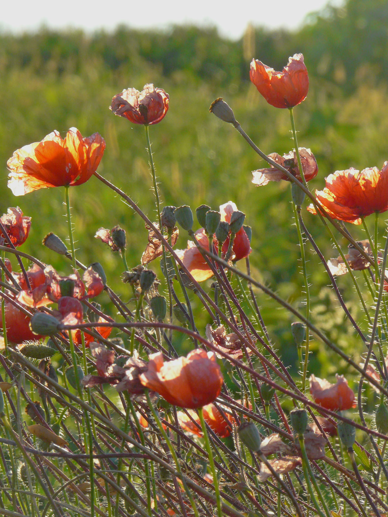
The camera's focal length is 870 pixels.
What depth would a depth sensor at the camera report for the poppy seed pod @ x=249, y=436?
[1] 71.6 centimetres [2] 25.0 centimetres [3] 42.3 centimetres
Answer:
3
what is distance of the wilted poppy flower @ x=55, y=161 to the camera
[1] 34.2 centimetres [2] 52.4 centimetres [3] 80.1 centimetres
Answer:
2
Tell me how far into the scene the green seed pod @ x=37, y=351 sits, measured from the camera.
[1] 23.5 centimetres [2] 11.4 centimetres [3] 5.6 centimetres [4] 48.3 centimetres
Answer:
4
